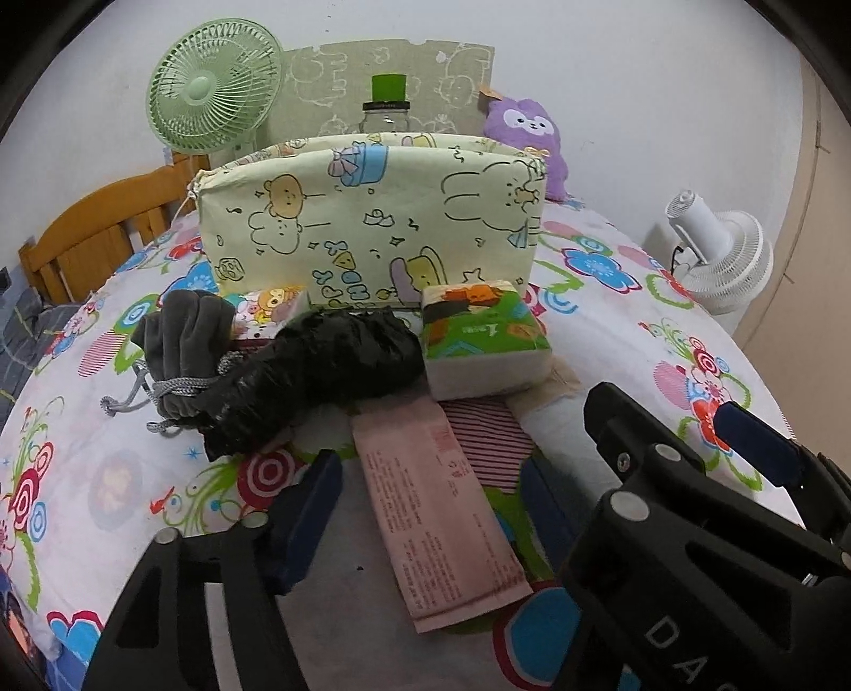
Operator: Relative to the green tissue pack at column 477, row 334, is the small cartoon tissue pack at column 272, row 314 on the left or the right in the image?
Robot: left
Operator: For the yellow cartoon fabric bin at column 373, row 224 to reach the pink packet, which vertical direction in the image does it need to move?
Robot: down
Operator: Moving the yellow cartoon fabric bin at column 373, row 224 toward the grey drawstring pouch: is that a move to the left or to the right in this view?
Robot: left
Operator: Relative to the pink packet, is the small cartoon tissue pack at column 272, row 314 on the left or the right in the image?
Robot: left
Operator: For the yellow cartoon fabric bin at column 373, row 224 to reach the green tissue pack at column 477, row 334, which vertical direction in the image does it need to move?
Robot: down
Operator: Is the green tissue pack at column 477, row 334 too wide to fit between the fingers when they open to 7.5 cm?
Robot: no
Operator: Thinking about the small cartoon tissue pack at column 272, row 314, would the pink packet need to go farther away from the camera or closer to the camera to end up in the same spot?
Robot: farther
